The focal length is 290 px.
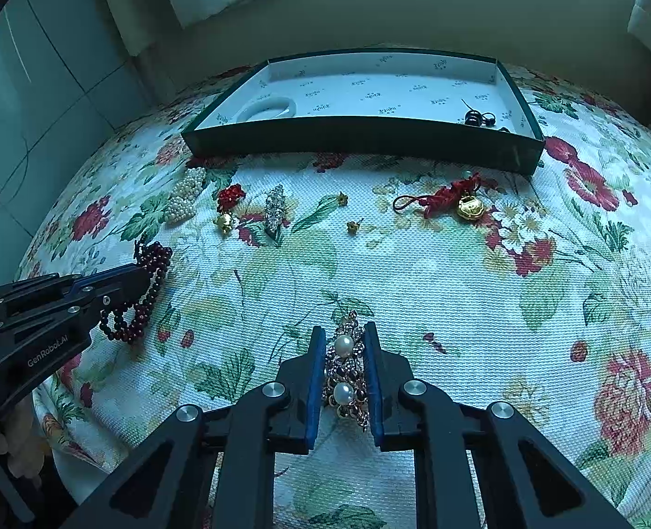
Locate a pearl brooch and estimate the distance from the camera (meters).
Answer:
(345,371), 0.109 meters

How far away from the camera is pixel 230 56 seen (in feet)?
1.783

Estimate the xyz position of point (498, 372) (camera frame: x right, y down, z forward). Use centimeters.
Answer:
(8.3, 5.3, 11.3)

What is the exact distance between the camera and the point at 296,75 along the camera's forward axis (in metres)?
0.354

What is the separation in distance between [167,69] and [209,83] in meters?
0.278

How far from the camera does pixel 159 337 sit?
162 millimetres

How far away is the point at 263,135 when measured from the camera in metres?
0.226

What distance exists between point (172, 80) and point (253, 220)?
0.786 m

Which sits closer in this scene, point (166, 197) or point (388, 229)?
point (388, 229)

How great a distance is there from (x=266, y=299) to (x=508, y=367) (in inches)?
5.39

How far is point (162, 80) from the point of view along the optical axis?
0.625m

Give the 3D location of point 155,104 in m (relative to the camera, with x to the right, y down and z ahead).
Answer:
(-0.540, -0.491, 0.671)

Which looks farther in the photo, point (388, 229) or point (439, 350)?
point (388, 229)

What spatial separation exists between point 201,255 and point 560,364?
0.774 feet

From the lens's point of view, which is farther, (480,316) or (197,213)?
(197,213)

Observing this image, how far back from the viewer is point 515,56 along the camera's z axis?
371mm

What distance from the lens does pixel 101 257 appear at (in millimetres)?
226

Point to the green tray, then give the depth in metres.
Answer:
(365,136), 0.201 metres

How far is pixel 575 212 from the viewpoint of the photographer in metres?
0.149
